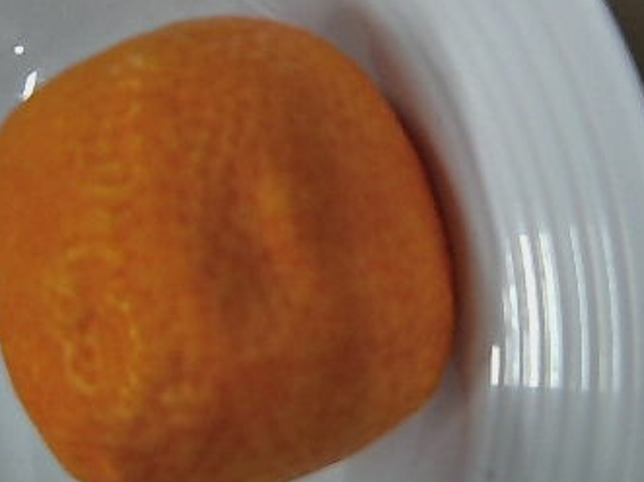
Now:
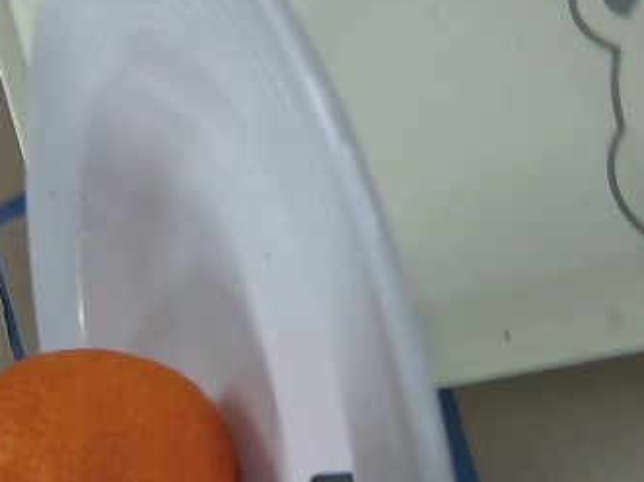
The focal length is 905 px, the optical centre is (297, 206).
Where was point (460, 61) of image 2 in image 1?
out of view
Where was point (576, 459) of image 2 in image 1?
out of view
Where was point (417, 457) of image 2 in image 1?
moved
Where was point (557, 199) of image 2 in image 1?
out of view
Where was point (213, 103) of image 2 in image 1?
out of view
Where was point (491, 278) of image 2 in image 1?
out of view
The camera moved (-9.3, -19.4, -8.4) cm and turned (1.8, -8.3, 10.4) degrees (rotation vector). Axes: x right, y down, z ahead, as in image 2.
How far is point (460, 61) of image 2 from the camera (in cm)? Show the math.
Same point in image 1: out of view, so can't triangulate
Estimated depth ≈ 28.0 cm
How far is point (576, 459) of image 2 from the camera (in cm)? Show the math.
Same point in image 1: out of view, so can't triangulate
Estimated depth ≈ 27.5 cm
